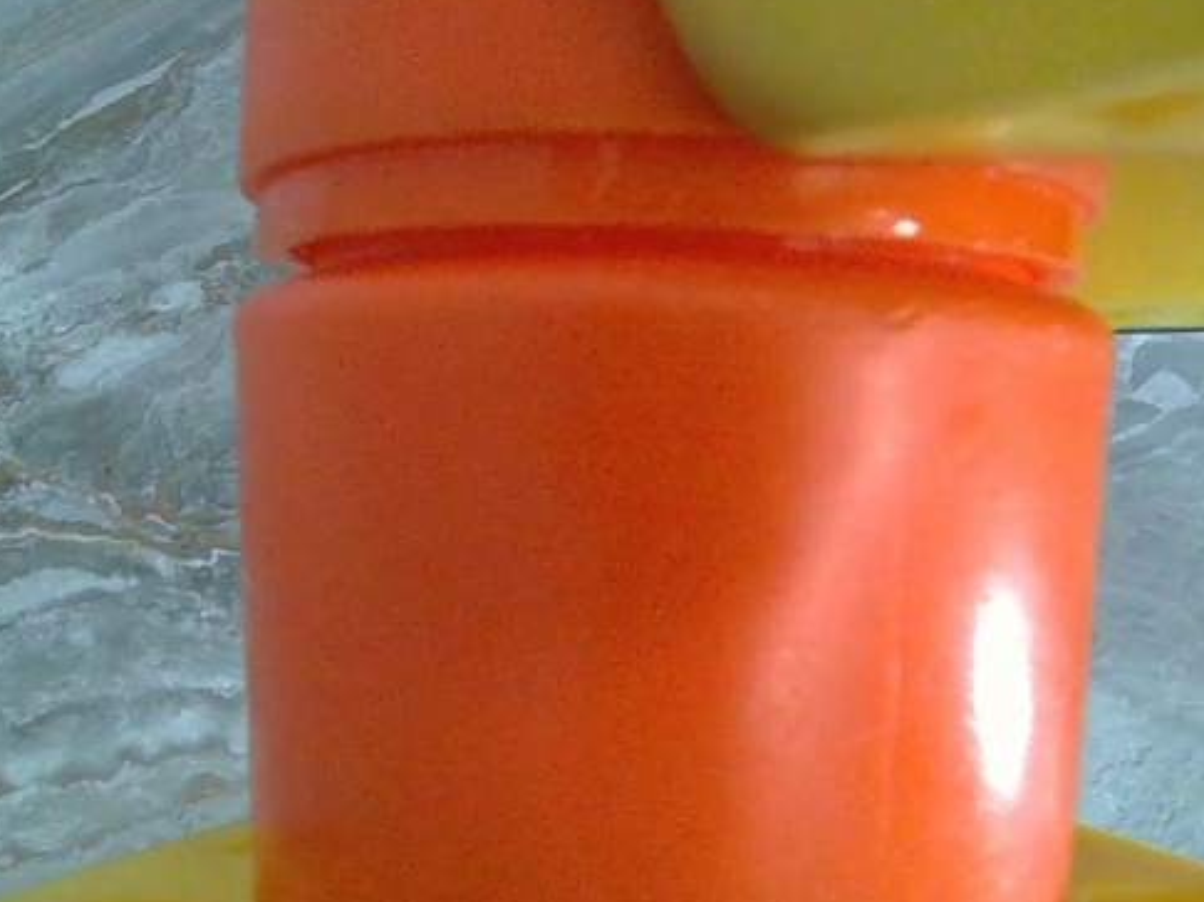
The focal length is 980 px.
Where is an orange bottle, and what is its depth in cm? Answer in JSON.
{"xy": [675, 447], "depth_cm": 4.8}
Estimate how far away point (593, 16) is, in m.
0.05
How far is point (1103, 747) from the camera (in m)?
0.34
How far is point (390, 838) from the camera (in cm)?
5.2
